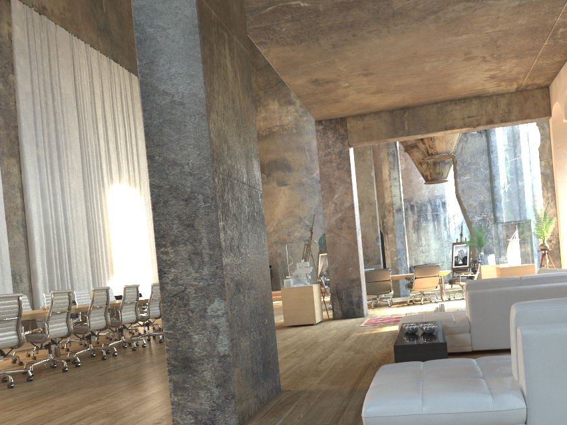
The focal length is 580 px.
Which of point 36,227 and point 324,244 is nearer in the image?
point 36,227

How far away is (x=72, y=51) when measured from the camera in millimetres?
18269

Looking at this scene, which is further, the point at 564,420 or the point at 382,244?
the point at 382,244

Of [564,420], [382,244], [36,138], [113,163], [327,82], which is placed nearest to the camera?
[564,420]

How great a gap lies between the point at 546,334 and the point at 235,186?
2411 mm

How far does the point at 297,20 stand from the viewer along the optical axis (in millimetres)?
7053

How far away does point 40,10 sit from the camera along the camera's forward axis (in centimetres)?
1735

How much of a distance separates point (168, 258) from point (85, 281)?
46.8 ft

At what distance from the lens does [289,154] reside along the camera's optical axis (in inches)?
1010

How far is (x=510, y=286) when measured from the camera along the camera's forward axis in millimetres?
5497

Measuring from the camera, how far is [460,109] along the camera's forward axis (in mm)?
10927

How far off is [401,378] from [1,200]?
13.6 meters

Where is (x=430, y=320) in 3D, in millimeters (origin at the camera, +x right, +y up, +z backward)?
(1448, -1061, -5615)

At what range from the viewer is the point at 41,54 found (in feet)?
55.0

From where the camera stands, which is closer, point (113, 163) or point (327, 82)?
point (327, 82)

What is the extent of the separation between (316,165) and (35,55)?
12.5 meters

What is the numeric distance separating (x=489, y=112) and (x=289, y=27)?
202 inches

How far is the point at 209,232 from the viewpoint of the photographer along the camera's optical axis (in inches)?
147

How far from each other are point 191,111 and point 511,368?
2435 mm

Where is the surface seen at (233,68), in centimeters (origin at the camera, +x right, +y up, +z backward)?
(-36, 105, -447)

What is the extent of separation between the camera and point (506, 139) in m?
55.7

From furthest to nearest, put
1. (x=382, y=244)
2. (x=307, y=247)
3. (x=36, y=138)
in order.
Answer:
1. (x=307, y=247)
2. (x=382, y=244)
3. (x=36, y=138)

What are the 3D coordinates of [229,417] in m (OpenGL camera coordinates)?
(-0.34, -1.29, -3.59)
